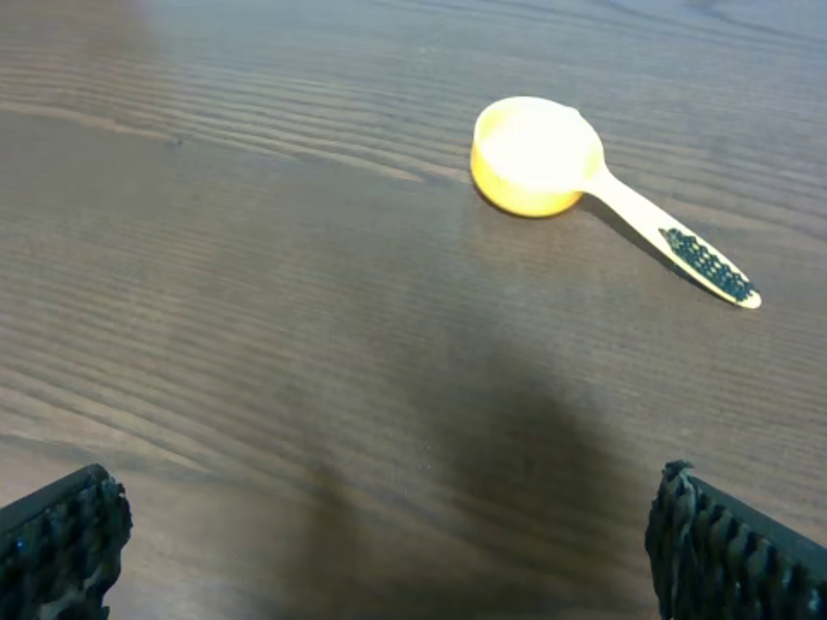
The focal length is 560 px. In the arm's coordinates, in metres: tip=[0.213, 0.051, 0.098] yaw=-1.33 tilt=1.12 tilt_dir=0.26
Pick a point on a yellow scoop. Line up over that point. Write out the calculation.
Yellow scoop: at (536, 157)
Where the gripper would land: (400, 618)
Error right in the image ≈ 0.067 m
Error up in the image ≈ 0.198 m
Image right, in the arm's axes = (cos(yaw), sin(yaw)) = (cos(-1.33), sin(-1.33)) = (0.238, -0.971)
Image up, in the arm's axes = (-sin(yaw), cos(yaw)) = (0.971, 0.238)
Move = error right × image right + error up × image up = 0.067 × (0.238, -0.971) + 0.198 × (0.971, 0.238) = (0.208, -0.018) m
New position = tip + move = (0.213, 0.051) + (0.208, -0.018) = (0.421, 0.033) m
Distance to move = √(0.208² + (-0.018)²) = 0.209 m
Already lined up (within 0.02 m)? 0.209 ≥ 0.02, so no
